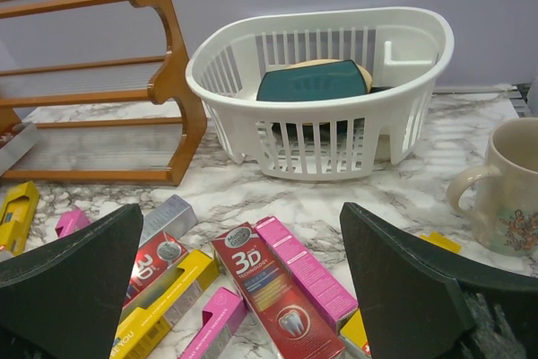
**Question:** Suppose something hits the mug on the side next to the yellow toothpaste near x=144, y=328. Does the mug move right or left in the image?
**Answer:** Right

**Question:** To slide the mug away from the centre of the photo, which side of it should you push on, right or left?
**Answer:** Left

**Question:** To get the yellow toothpaste centred in the shot as soon as possible, should the camera turn right or left?
**Answer:** Left

**Question:** Rotate this image 180 degrees: would the yellow toothpaste then appear lower than the mug?
**Answer:** No

